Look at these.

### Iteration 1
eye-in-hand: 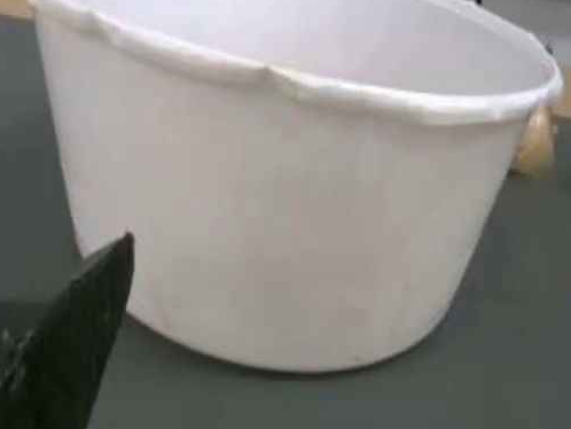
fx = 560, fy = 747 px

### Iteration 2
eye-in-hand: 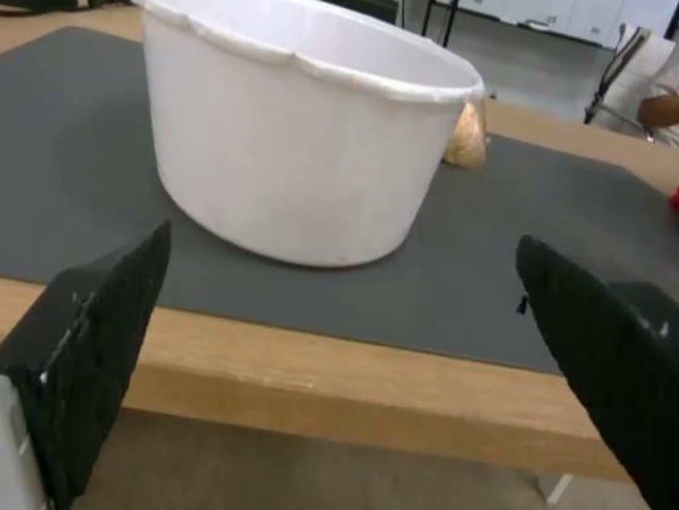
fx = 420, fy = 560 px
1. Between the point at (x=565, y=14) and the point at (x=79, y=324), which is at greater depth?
The point at (x=565, y=14)
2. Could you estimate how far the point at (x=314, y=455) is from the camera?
About 116 cm
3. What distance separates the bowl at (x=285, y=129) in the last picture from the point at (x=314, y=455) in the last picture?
About 107 cm
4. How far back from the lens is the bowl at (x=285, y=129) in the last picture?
About 20 cm
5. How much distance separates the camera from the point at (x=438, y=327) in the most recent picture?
About 25 cm
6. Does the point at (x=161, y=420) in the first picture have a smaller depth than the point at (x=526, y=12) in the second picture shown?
Yes
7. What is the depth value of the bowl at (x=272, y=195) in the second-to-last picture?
About 17 cm
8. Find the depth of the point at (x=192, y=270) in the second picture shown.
About 22 cm
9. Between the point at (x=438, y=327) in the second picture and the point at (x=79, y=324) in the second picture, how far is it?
About 20 cm
